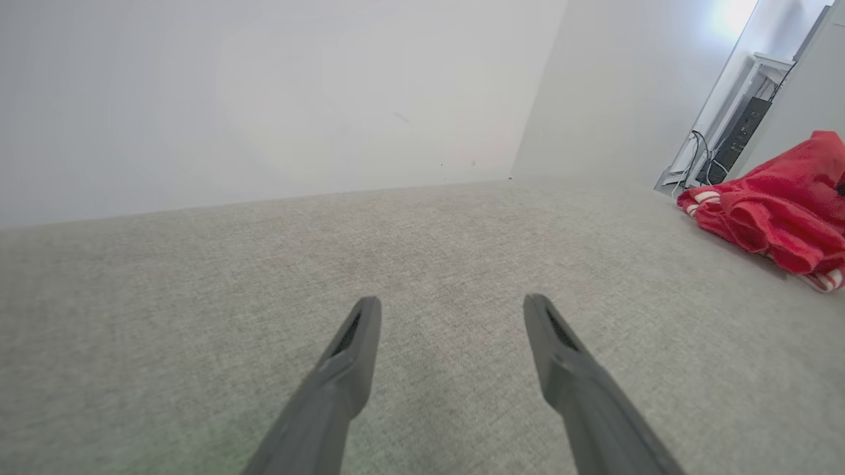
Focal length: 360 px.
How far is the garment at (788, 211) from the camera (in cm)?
33.3
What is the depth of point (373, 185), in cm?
47.5
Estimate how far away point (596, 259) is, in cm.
23.8
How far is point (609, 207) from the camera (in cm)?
35.5
